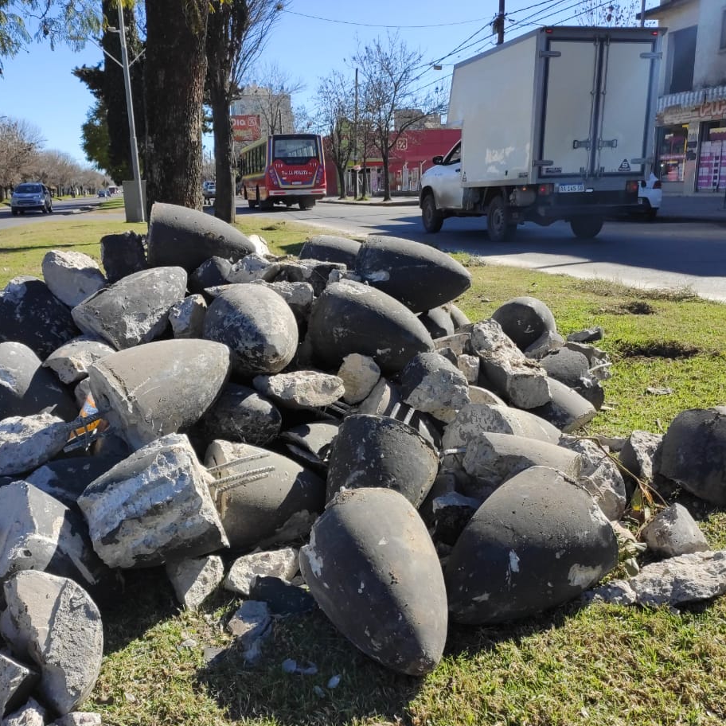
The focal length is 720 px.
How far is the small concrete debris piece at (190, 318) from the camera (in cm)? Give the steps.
Opposite edges: (190, 295), (190, 338)
Physical span: about 23.6 cm
Span in pixels = 338 - 295 = 43 px
Depth = focal length * physical span / span in pixels = 720 * 23.6 / 43 = 395.2 cm
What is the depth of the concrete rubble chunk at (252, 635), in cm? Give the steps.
Opposite edges: (249, 600), (249, 663)
Physical span: about 22.3 cm
Span in pixels = 663 - 600 = 63 px
Depth = focal length * physical span / span in pixels = 720 * 22.3 / 63 = 254.9 cm
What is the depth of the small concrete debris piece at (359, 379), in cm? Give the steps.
Opposite edges: (355, 353), (355, 404)
Physical span: about 26.7 cm
Span in pixels = 404 - 353 = 51 px
Depth = focal length * physical span / span in pixels = 720 * 26.7 / 51 = 376.9 cm
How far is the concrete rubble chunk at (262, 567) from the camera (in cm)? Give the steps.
Opposite edges: (223, 584), (298, 556)
Physical span: about 31.7 cm
Span in pixels = sqrt((298 - 223)^2 + (584 - 556)^2) = 80 px
Depth = focal length * physical span / span in pixels = 720 * 31.7 / 80 = 285.3 cm
